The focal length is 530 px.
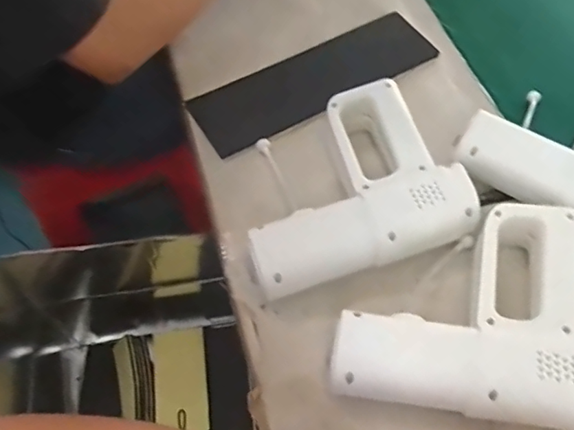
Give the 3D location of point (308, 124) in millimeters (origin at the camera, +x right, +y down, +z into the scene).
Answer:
(25, -101, 594)

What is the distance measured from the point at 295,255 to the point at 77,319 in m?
0.861

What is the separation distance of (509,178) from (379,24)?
306 mm

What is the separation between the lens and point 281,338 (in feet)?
1.551

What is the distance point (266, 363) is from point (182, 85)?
41.3 centimetres

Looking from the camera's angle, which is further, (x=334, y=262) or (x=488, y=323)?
(x=334, y=262)

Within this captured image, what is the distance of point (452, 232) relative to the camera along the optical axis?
0.484m

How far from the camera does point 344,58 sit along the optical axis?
68.8 centimetres

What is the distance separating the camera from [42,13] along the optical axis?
61.7 cm

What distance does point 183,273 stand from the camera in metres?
1.046

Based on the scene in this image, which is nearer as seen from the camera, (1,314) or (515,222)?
(515,222)

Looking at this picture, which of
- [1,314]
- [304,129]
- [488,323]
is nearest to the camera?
[488,323]

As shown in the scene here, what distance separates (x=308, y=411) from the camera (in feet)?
1.404

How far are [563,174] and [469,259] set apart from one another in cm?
12.0

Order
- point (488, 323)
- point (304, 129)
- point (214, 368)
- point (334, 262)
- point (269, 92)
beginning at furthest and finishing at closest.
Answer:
point (214, 368) → point (269, 92) → point (304, 129) → point (334, 262) → point (488, 323)

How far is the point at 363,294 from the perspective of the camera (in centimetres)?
48.0

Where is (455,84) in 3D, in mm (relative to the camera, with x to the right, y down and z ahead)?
(207, -160, 641)

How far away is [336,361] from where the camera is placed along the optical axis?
404 millimetres

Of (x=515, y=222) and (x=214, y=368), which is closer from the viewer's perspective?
(x=515, y=222)

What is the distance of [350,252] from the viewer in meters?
0.463

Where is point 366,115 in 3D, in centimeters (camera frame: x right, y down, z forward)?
(8.6, -10.7, 57.1)

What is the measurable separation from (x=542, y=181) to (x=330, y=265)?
0.729 ft

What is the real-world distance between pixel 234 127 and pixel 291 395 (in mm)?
344
